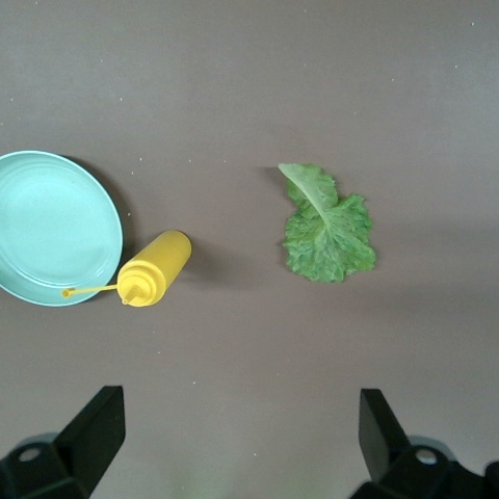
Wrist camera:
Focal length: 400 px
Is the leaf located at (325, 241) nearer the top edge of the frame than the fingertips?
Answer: Yes.
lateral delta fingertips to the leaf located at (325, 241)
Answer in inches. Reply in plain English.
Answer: To line the gripper up with the leaf located at (325, 241), it needs to move 3.2 inches right.
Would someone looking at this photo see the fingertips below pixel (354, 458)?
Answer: No.
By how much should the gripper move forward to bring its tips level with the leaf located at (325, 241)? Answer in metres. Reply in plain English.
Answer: In the pointing direction, the distance still to close between the jaws and the leaf located at (325, 241) is 0.346 metres.
